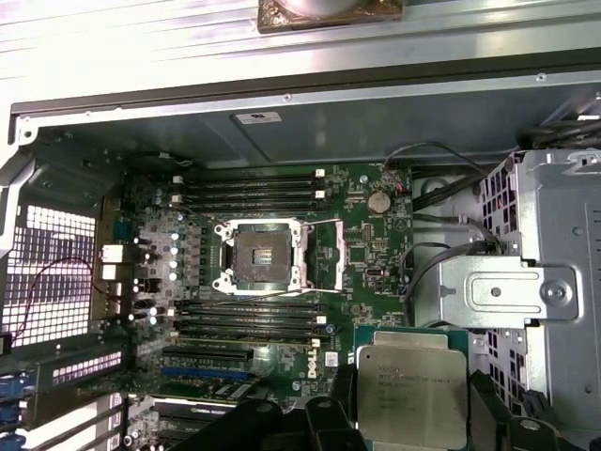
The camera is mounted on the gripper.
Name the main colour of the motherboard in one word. Green
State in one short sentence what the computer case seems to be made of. The computer case seems to be made of metal.
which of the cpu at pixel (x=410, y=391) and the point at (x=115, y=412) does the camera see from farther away point at (x=115, y=412)
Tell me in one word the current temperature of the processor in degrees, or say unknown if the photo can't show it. Unknown
